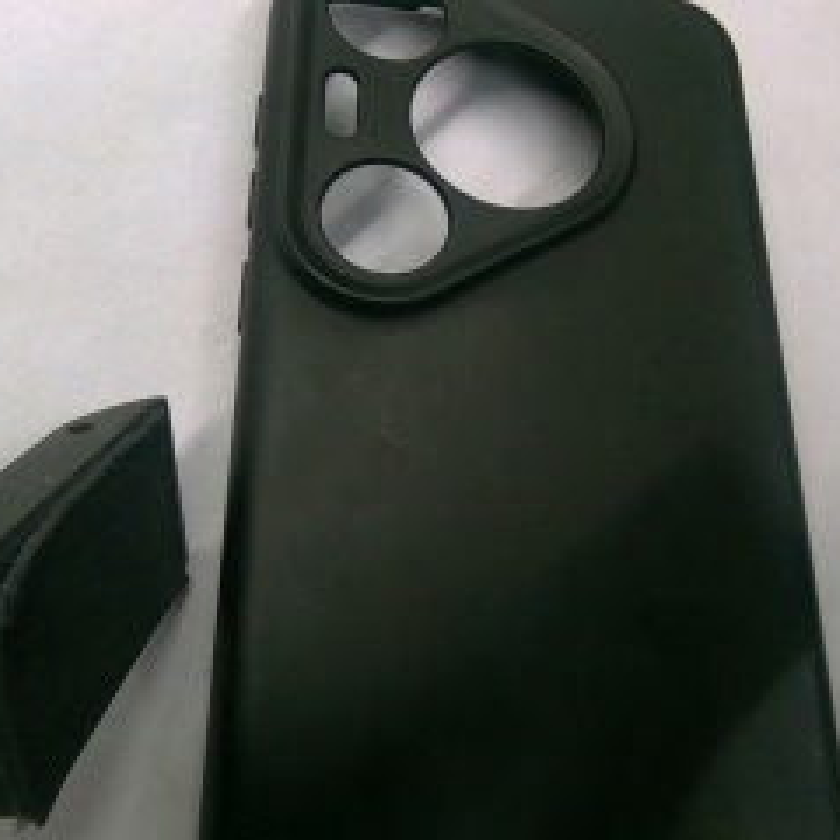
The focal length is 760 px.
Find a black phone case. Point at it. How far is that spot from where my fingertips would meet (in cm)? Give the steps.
Where the fingertips would meet: at (519, 433), depth ≈ 11.2 cm
Black phone case: at (519, 663), depth ≈ 9.0 cm
Ahead = object depth - fingertip depth = 9.0 - 11.2 = -2.2 cm
Right of the fingertips ≈ -0.2 cm
Down from the fingertips ≈ 2.7 cm
Total distance = √(ahead² + right² + down²) = √((-2.2)² + (-0.2)² + 2.7²) = 3.5 cm
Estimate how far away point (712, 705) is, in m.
0.093
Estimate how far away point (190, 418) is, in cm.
10.3
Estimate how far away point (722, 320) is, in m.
0.109
